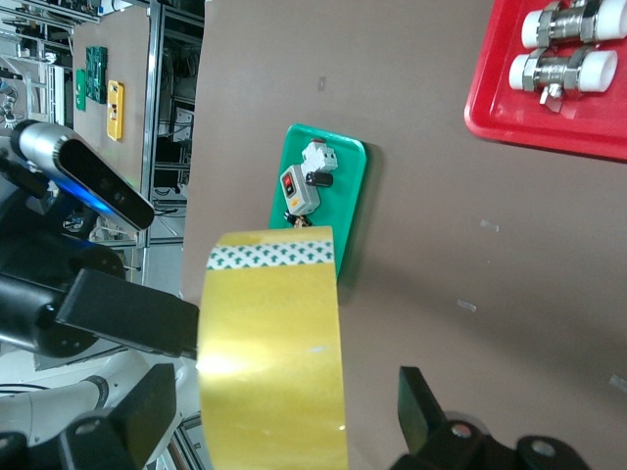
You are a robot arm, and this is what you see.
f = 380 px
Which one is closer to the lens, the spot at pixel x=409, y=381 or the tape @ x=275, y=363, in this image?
The tape @ x=275, y=363 is nearer the lens.
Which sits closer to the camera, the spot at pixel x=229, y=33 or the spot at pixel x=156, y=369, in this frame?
The spot at pixel x=156, y=369, by the look of it.
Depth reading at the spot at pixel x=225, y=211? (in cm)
Estimated at 120.7 cm.
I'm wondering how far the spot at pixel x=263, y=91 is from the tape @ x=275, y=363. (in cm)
The distance is about 100.0 cm.
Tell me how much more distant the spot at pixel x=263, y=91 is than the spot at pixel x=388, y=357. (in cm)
by 30.2 cm
